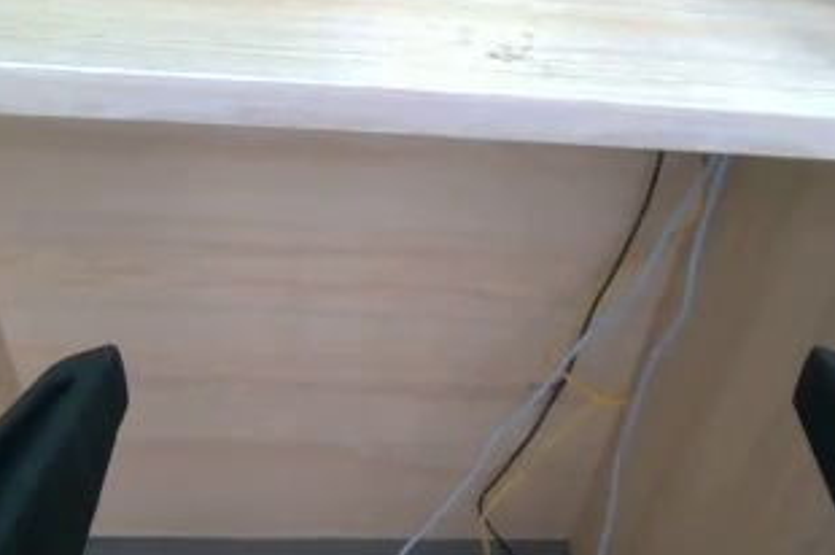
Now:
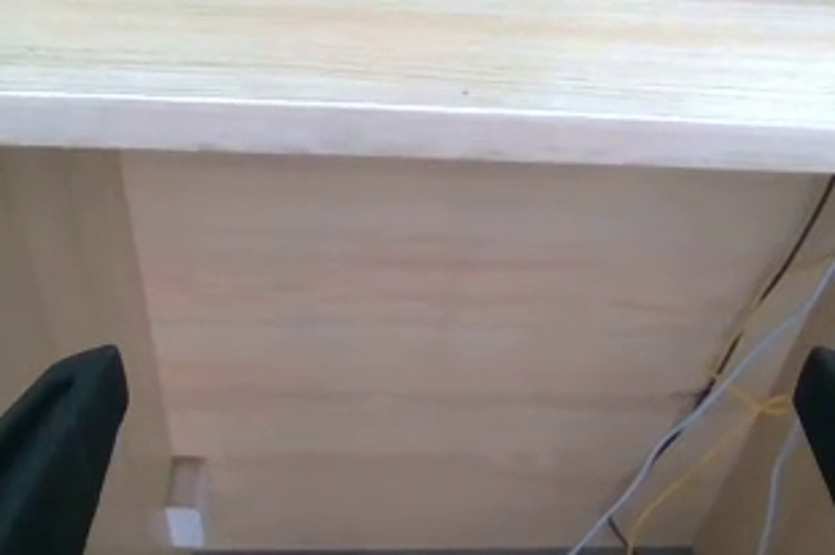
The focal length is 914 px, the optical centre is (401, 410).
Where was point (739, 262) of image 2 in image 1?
[577, 252]
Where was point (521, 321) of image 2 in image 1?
[365, 308]
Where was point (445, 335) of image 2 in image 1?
[290, 320]
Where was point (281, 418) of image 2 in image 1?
[135, 402]
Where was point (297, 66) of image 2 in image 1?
out of view
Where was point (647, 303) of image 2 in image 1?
[490, 291]
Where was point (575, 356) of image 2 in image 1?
[424, 344]
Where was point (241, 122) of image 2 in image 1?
out of view
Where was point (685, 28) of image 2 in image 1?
out of view
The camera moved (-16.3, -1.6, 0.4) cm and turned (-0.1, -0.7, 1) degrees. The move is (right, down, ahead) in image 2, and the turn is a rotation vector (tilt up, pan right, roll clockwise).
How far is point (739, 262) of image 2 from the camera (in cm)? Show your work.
In image 1: (577, 252)
Lens distortion: small
Corrected for the turn = (577, 252) rotated by (0.1, 0.7, -1) degrees = (586, 247)
Shift in x = 586 - 739 = -153 px
Pixels from centre = 586 - 401 = 185 px
Depth = (focal length × move right - pixels from centre × move ahead) / shift = (914 × (-16.3) - 185 × 0.4) / (-153) = (-14898.2 - 74) / (-153) = -14972.2 / (-153) = 97.9 cm
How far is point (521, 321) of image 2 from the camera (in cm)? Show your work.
In image 1: (365, 308)
Lens distortion: small
Corrected for the turn = (365, 308) rotated by (0.1, 0.7, -1) degrees = (374, 307)
Shift in x = 374 - 521 = -147 px
Pixels from centre = 374 - 401 = -27 px
Depth = (focal length × move right - pixels from centre × move ahead) / shift = (914 × (-16.3) - (-27) × 0.4) / (-147) = (-14898.2 - (-10.8)) / (-147) = -14887.4 / (-147) = 101.3 cm
